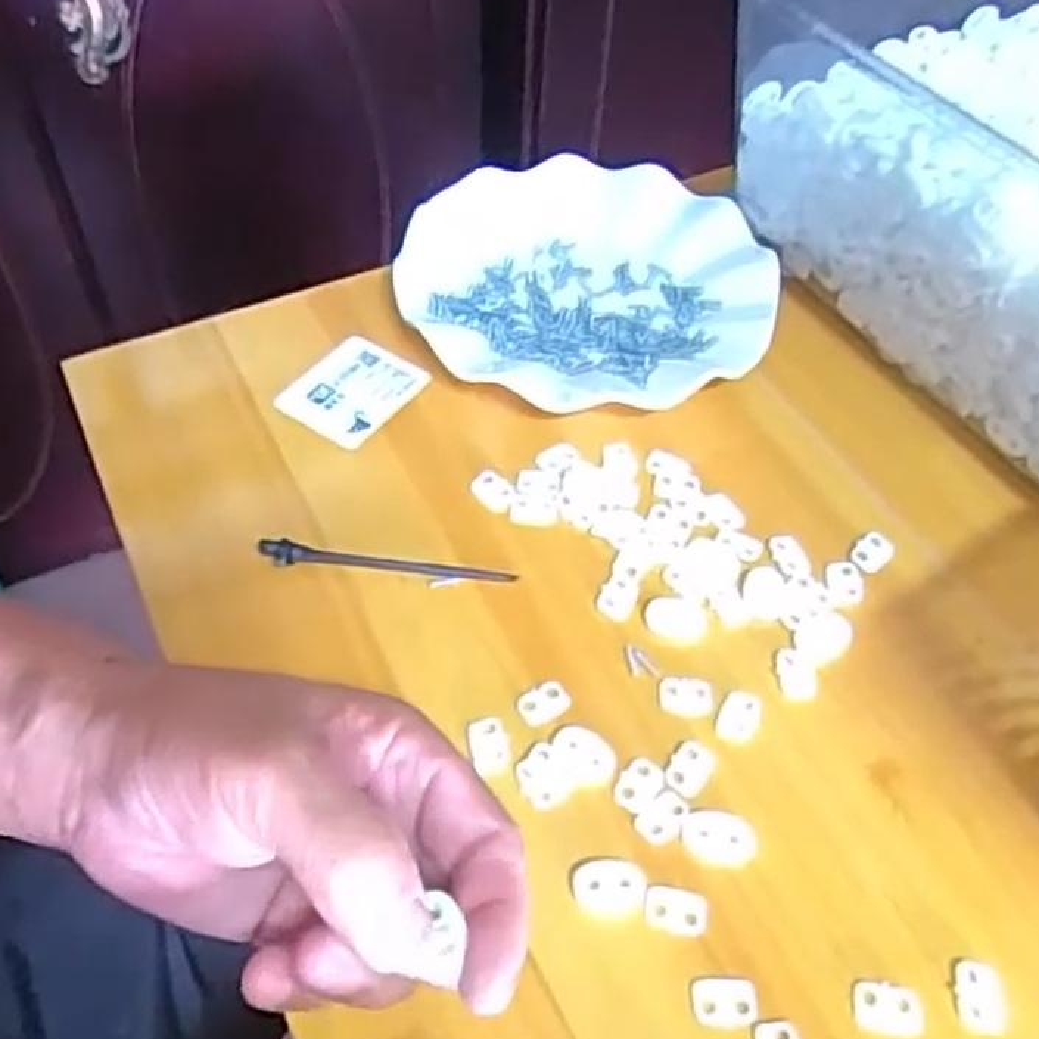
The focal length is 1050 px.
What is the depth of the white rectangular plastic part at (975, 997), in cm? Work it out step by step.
Endpoints: (979, 960), (979, 1035)
Physical span ~ 2.3 cm
Span in the image = 1035 - 960 = 75 px
Depth = focal length * physical span / span in the image = 1050 * 2.3 / 75 = 32.2 cm
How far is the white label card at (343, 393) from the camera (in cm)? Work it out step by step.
Endpoints: (274, 406), (430, 374)
Physical span ~ 7.5 cm
Span in the image = sqrt((430 - 274)**2 + (406 - 374)**2) = 159 px
Depth = focal length * physical span / span in the image = 1050 * 7.5 / 159 = 49.5 cm
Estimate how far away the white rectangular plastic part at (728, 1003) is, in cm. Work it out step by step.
Endpoints: (690, 1003), (758, 1003)
Physical span ~ 2.1 cm
Span in the image = 758 - 690 = 68 px
Depth = focal length * physical span / span in the image = 1050 * 2.1 / 68 = 32.4 cm
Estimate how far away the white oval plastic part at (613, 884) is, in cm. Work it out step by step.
Endpoints: (570, 886), (646, 886)
Physical span ~ 2.5 cm
Span in the image = 646 - 570 = 76 px
Depth = focal length * physical span / span in the image = 1050 * 2.5 / 76 = 34.5 cm
